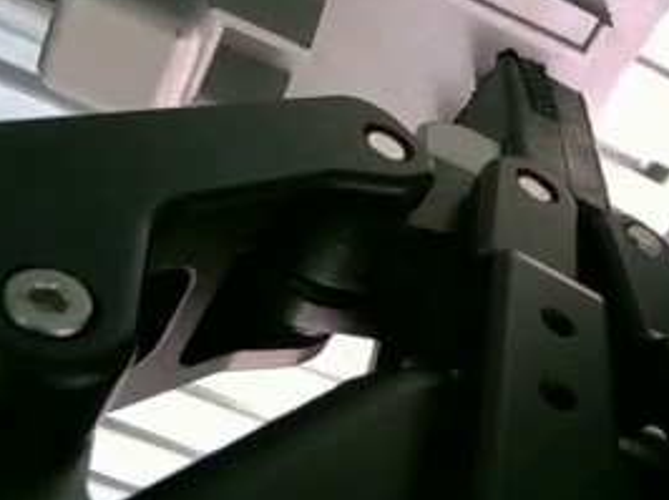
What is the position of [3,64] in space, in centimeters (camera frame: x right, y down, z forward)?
(-12.2, -7.0, 38.3)

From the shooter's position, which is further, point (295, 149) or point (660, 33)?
point (660, 33)

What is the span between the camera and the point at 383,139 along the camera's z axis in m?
0.118

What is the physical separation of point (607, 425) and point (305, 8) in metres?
0.271

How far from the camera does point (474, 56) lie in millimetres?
351

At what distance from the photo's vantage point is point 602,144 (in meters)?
0.375

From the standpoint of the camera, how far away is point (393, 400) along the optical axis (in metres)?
0.086

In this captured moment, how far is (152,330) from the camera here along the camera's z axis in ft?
0.327

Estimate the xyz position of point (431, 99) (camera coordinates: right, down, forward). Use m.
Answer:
(0.036, -0.056, 0.364)

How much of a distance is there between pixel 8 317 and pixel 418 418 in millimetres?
34

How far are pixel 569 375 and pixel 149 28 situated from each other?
14.4cm

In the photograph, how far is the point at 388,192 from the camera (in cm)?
11.0

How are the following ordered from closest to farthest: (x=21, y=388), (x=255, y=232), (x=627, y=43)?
(x=21, y=388) → (x=255, y=232) → (x=627, y=43)

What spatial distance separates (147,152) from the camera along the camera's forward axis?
97 mm

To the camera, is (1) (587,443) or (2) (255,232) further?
(2) (255,232)

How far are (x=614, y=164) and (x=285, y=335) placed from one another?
0.295 m

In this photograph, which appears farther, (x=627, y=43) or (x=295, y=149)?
(x=627, y=43)

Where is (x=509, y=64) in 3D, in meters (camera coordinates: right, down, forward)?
(0.028, -0.030, 0.157)

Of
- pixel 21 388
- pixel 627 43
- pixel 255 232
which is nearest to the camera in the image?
pixel 21 388

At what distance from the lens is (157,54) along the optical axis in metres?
0.209

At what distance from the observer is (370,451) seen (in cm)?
8.0

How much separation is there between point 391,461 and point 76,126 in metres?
0.043
